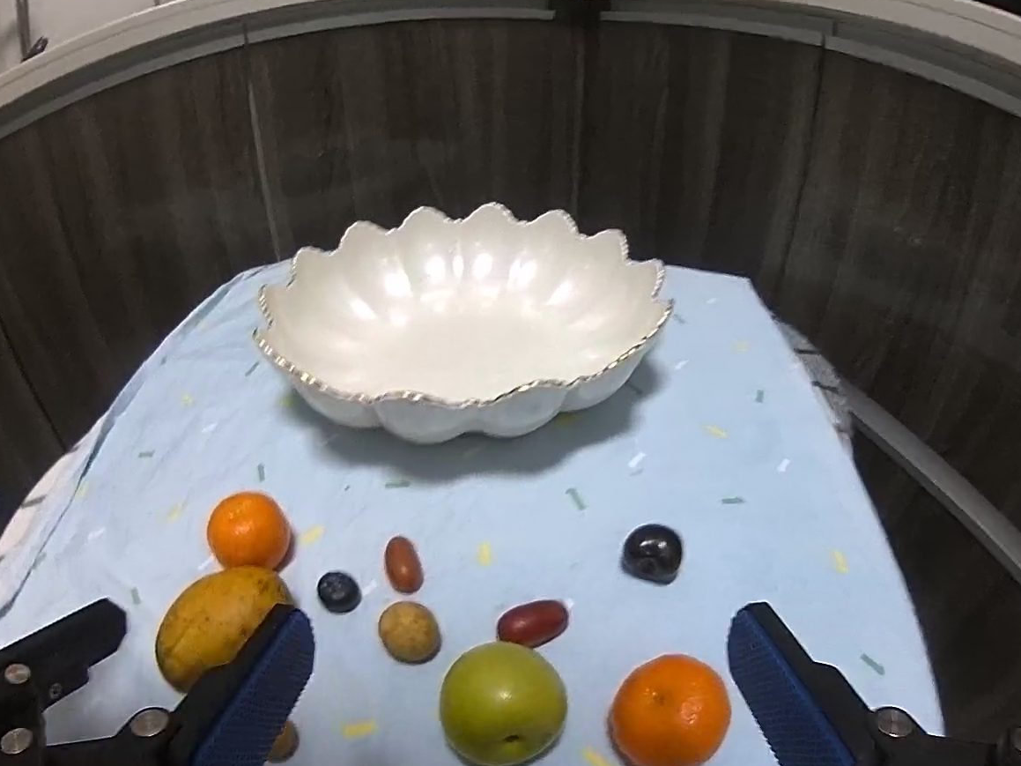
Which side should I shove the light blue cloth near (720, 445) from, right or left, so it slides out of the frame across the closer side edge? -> left
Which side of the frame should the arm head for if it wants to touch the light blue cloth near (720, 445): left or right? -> right
